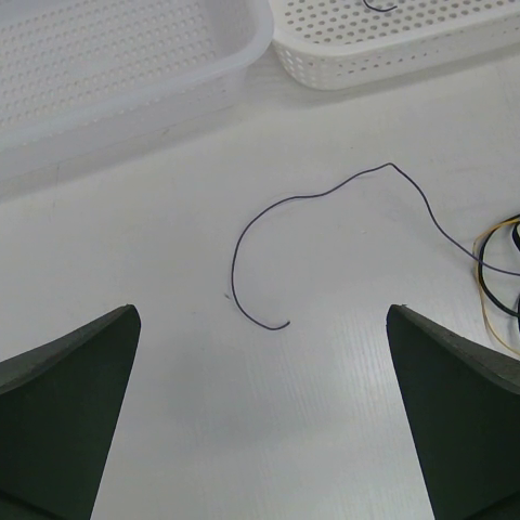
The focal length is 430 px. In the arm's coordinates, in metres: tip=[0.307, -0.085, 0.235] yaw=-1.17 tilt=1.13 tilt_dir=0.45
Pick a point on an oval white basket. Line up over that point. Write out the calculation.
Oval white basket: at (387, 48)
Going straight down, the gripper lands at: (291, 349)
Gap right in the picture ≈ 0.083 m
Gap up in the picture ≈ 0.227 m
Picture right, in the arm's axes = (cos(yaw), sin(yaw)) = (cos(-1.17), sin(-1.17)) = (0.390, -0.921)
Picture up, in the arm's axes = (-sin(yaw), cos(yaw)) = (0.921, 0.390)
Move = gap right × picture right + gap up × picture up = 0.083 × (0.390, -0.921) + 0.227 × (0.921, 0.390) = (0.241, 0.012) m
Target = tip + move = (0.307, -0.085) + (0.241, 0.012) = (0.548, -0.073) m
Length of the move = √(0.241² + 0.012²) = 0.241 m
Lined up before moving (within 0.02 m)? 0.241 ≥ 0.02, so no
